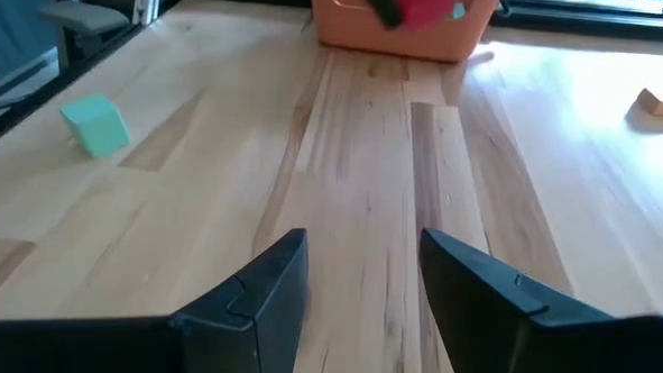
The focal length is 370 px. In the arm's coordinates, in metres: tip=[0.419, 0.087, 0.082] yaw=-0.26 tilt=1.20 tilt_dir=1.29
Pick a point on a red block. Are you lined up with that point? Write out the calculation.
Red block: pixel (426, 0)
Going straight down, the gripper lands at: (348, 366)
Gap right in the image ≈ 0.036 m
Gap up in the image ≈ 0.139 m
Image right, in the arm's axes = (cos(yaw), sin(yaw)) = (cos(-0.26), sin(-0.26)) = (0.966, -0.257)
Image up, in the arm's axes = (-sin(yaw), cos(yaw)) = (0.257, 0.966)
Move = gap right * image right + gap up * image up = 0.036 * (0.966, -0.257) + 0.139 * (0.257, 0.966) = (0.070, 0.125) m
New position = tip + move = (0.419, 0.087) + (0.070, 0.125) = (0.489, 0.212) m
Distance to move = sqrt(0.070^2 + 0.125^2) = 0.143 m
Lined up (within 0.02 m)? 0.143 >= 0.02, so no
